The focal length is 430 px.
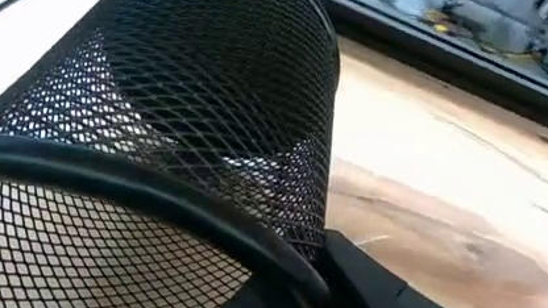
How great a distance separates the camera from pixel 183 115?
88 mm

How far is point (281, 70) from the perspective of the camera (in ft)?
0.354

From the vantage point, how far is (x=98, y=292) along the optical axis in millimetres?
131

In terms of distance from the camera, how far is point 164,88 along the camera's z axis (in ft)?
0.293

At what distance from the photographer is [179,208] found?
0.063 meters

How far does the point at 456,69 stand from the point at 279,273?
0.246 m

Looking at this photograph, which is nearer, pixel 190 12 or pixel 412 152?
pixel 190 12

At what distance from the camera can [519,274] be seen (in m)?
0.189

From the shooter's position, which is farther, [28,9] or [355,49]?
[355,49]

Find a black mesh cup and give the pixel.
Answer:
[146, 169]

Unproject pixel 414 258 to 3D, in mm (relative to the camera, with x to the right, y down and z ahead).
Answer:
(59, 44, 178)

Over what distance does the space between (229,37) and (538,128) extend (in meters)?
0.252

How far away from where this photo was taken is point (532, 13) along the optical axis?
8.381 ft

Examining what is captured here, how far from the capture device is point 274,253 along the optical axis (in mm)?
69

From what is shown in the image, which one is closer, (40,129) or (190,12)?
(40,129)

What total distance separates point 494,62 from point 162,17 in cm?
24.5

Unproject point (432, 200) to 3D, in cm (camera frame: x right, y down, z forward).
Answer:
(7.6, 2.3, 20.4)

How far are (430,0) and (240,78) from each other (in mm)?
2606
